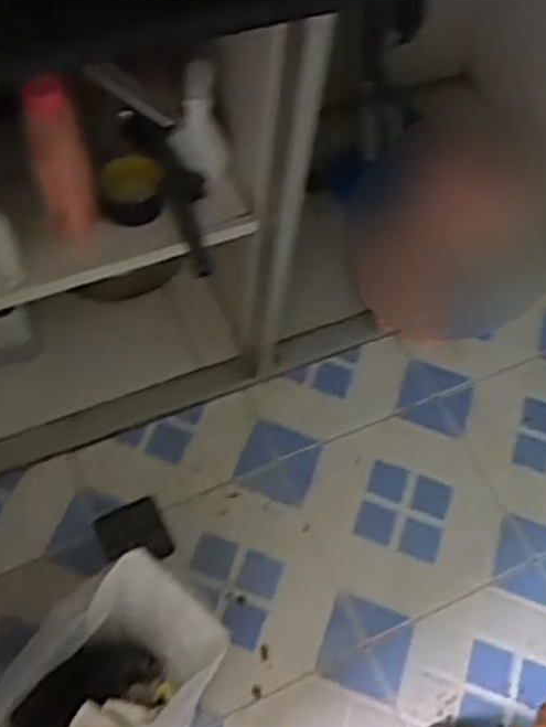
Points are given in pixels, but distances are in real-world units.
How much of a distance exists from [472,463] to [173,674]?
60.0 cm

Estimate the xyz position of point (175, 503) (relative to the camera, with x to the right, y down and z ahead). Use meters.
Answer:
(-0.151, 0.215, 1.241)

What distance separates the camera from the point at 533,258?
1739 mm

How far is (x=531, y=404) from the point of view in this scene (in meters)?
1.381

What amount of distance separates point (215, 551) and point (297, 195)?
626 mm

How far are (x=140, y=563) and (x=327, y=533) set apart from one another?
37.3 centimetres

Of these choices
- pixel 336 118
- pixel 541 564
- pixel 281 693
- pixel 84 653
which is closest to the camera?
pixel 84 653

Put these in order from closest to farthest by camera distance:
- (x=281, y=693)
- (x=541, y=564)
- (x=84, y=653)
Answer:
(x=84, y=653) → (x=281, y=693) → (x=541, y=564)

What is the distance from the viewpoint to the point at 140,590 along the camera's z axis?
3.185ft

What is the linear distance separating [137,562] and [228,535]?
280mm

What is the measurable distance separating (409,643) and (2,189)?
2.786 feet

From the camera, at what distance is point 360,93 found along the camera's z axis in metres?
1.433

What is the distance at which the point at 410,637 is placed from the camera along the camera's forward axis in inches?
45.98

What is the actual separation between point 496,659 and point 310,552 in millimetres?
304

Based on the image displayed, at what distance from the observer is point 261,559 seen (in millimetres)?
1212

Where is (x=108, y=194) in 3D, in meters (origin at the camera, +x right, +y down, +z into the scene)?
(-0.213, -0.219, 1.001)

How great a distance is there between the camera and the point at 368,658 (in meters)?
1.153

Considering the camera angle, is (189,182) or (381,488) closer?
(189,182)

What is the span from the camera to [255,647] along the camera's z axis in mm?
1151

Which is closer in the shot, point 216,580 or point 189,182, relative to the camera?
point 189,182

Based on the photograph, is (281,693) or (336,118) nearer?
(281,693)

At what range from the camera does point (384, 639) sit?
116.6 centimetres

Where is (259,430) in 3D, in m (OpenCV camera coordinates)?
(-0.022, 0.108, 1.296)
